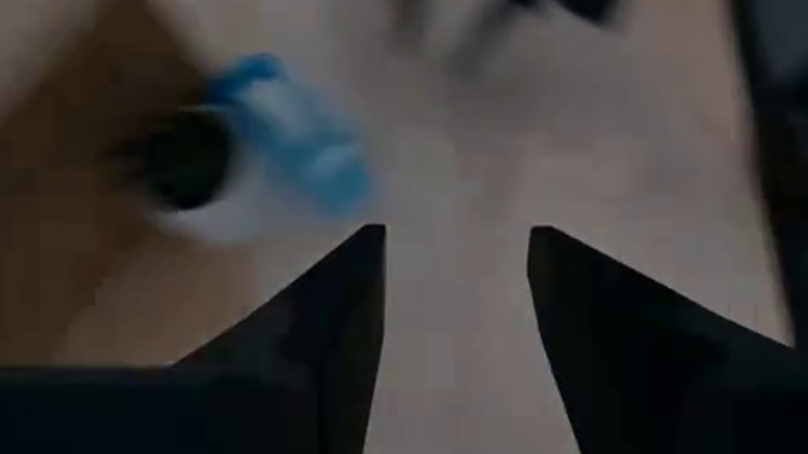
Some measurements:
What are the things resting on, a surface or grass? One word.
Surface
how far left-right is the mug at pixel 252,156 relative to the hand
Roughly 10.3 centimetres to the left.
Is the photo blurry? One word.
Yes
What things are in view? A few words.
Blue bottle-like object, white cup with dark inside, black gripper fingers
